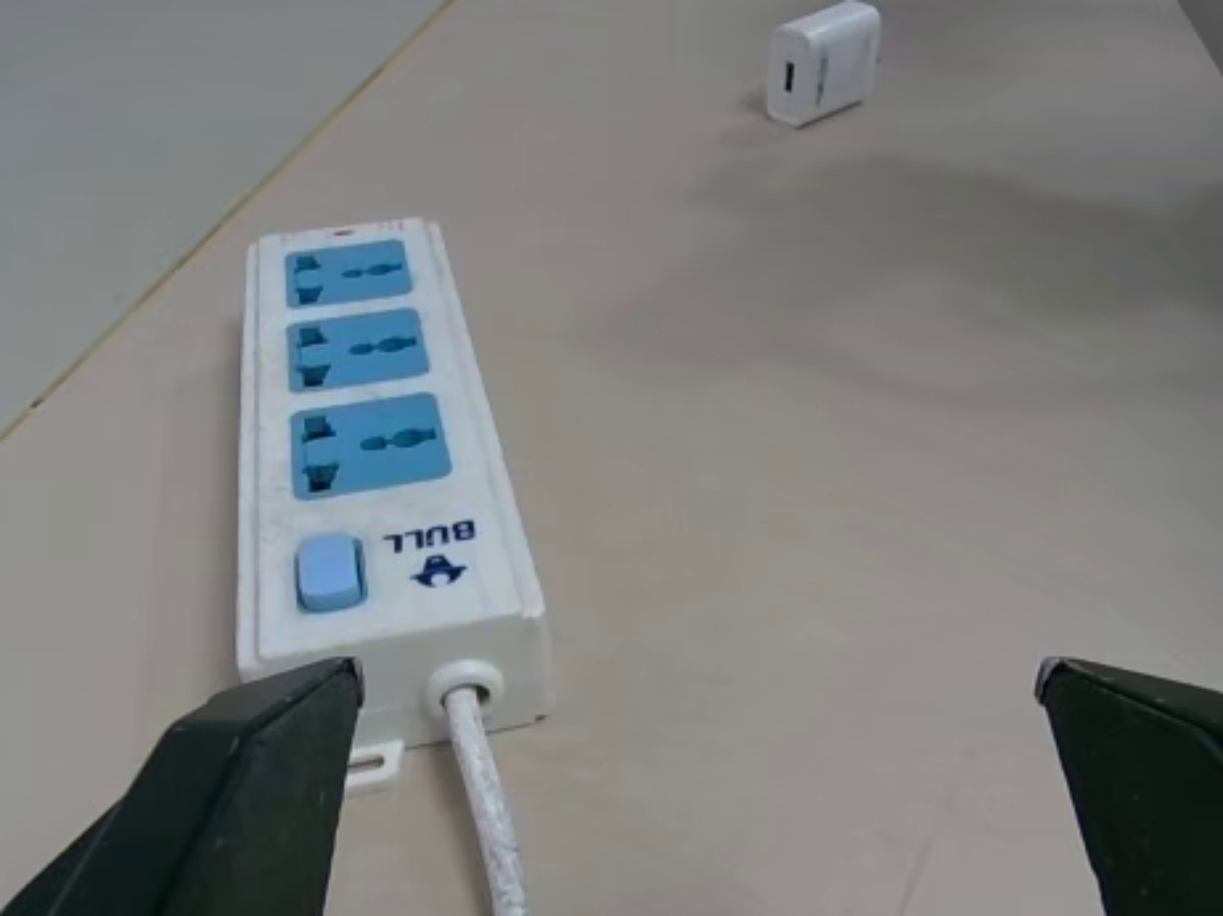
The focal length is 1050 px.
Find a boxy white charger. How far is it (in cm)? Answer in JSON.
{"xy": [824, 54], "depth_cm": 39.2}
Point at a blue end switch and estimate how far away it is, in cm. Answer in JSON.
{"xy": [329, 557], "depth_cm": 19.5}
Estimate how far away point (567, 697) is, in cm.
21.9
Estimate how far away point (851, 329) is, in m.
0.309
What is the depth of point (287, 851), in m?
0.082
